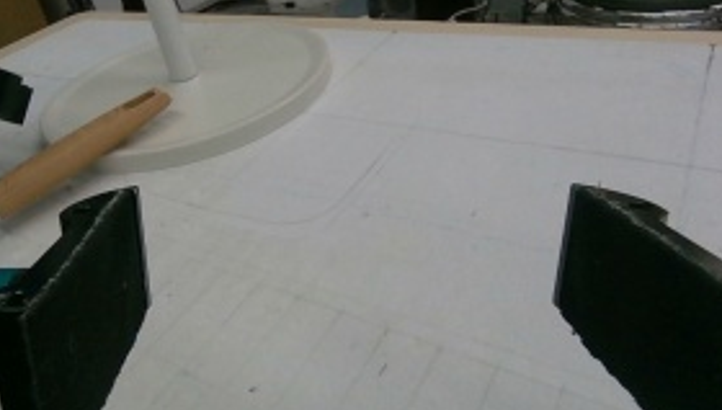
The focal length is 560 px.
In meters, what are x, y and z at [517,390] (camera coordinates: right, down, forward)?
(0.047, 0.057, 0.180)

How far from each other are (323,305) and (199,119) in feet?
0.562

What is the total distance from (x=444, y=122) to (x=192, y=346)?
18.3 cm

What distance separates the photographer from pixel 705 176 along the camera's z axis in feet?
0.825

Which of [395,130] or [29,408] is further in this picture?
[395,130]

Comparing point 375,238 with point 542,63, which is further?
point 542,63

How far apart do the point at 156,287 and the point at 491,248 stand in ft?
0.464

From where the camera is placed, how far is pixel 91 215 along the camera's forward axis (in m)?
0.084

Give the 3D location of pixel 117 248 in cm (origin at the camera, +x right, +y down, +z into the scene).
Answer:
(-4.0, 0.7, 8.8)

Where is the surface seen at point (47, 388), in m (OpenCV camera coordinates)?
(-0.038, 0.023, 0.065)

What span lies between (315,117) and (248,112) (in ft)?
0.135

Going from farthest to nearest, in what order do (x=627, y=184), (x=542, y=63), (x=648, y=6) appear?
(x=648, y=6) → (x=542, y=63) → (x=627, y=184)

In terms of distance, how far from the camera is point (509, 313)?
0.204m

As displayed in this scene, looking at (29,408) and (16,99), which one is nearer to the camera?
(29,408)

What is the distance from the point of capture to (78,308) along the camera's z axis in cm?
7.3

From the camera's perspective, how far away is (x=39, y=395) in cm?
6.3

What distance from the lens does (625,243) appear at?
9.0cm

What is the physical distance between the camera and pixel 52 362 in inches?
2.60

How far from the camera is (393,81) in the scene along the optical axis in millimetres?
366

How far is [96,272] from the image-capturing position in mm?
79

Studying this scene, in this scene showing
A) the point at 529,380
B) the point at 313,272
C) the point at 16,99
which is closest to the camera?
the point at 529,380

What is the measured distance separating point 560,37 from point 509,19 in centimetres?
148.9

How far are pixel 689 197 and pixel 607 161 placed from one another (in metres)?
0.037
